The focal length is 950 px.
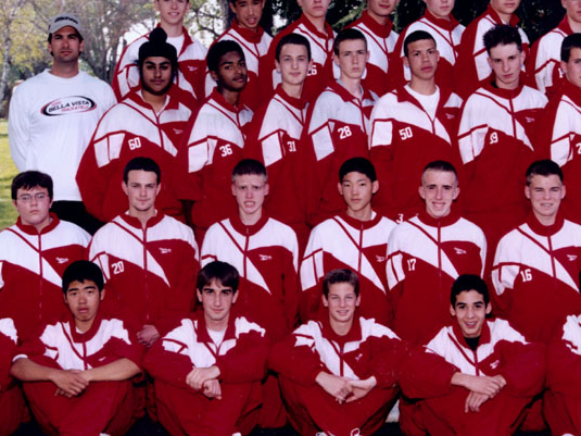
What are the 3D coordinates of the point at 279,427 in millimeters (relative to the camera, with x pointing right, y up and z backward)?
(-56, -1120, -5117)

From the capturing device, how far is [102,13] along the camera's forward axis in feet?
109

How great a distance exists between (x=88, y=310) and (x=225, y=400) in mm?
818

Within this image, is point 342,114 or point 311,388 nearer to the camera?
point 311,388

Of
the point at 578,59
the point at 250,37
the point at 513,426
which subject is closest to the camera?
the point at 513,426

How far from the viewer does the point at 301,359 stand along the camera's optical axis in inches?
184

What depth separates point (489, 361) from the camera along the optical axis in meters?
4.66

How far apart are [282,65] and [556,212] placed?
182 cm

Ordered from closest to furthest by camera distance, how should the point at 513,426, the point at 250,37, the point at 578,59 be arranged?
the point at 513,426 < the point at 578,59 < the point at 250,37

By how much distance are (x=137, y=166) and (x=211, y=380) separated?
132cm

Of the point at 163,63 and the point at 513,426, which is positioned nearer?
the point at 513,426

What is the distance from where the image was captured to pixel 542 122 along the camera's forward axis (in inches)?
217

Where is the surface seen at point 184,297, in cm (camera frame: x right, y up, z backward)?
(-59, -44, -534)

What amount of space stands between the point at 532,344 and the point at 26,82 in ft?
11.4

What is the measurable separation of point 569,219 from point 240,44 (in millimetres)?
2587

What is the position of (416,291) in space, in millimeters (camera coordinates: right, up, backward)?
(684, -401, -5139)

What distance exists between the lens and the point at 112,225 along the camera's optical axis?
17.6 ft

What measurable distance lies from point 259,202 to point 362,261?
0.65 meters

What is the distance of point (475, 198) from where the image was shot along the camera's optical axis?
218 inches

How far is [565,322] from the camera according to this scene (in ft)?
15.4

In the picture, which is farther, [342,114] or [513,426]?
[342,114]

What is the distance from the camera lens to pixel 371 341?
4806 mm

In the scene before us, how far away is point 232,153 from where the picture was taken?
18.7ft
